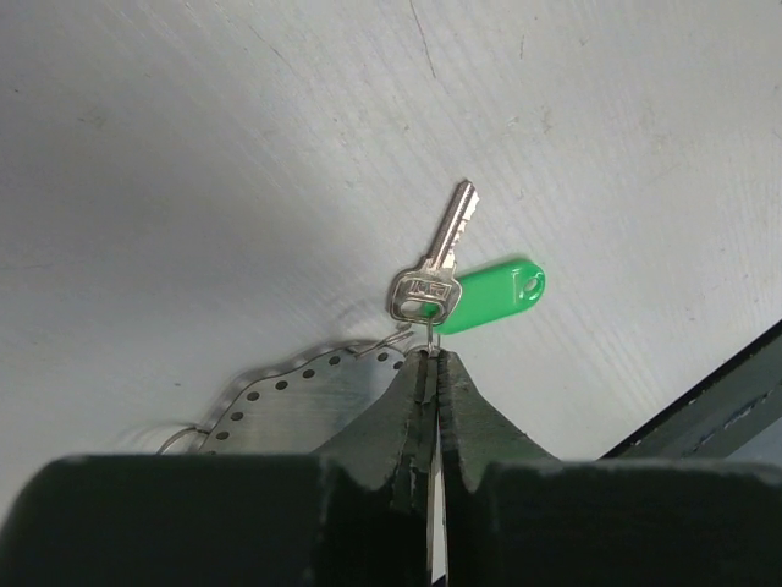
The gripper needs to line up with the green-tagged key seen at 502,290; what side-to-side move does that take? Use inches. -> right: 0.9 in
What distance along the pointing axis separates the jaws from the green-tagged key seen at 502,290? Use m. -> 0.048 m
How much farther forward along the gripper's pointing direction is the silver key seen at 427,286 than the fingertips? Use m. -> 0.038 m
